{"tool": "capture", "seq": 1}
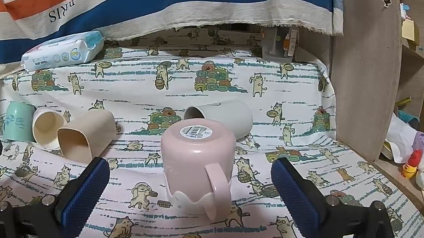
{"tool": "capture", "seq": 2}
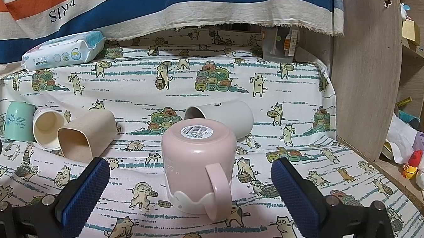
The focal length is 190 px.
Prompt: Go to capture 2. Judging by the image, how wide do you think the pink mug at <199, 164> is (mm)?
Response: 72 mm

